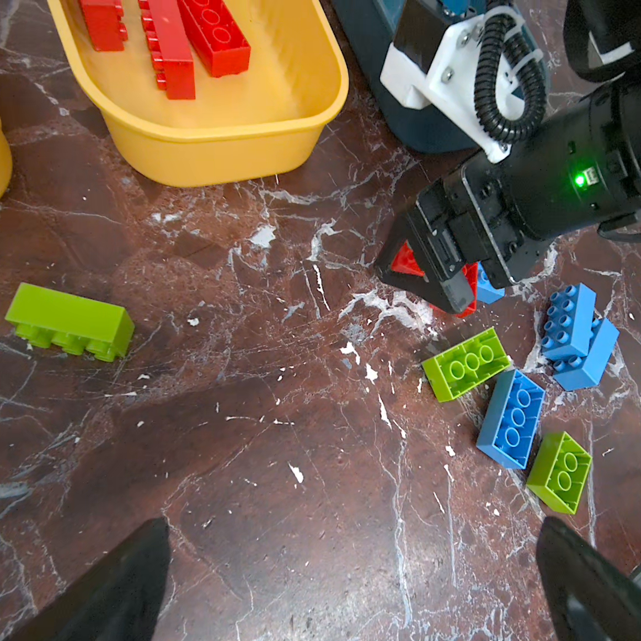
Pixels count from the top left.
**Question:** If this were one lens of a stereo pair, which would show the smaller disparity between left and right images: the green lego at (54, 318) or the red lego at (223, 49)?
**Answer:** the red lego

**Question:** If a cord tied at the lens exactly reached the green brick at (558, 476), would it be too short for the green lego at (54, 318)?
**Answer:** no

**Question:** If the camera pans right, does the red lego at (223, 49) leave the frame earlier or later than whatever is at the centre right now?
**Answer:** earlier

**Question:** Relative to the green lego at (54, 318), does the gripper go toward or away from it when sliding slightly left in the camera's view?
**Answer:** toward

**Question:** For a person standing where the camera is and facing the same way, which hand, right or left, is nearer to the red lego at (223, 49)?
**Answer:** left

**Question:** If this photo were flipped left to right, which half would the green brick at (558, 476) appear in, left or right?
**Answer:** left

